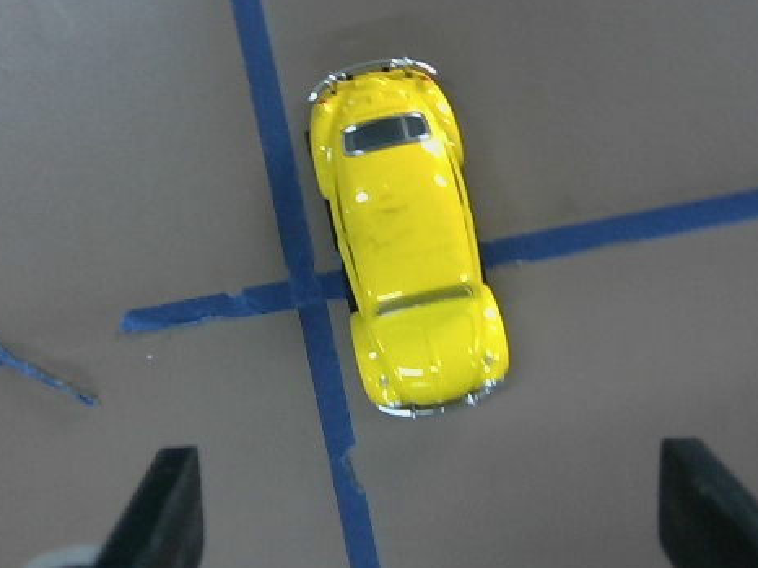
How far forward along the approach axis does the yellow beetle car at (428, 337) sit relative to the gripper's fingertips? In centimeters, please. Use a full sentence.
The yellow beetle car at (428, 337) lies ahead of the gripper tips, along the gripper axis, by 6.6 centimeters.
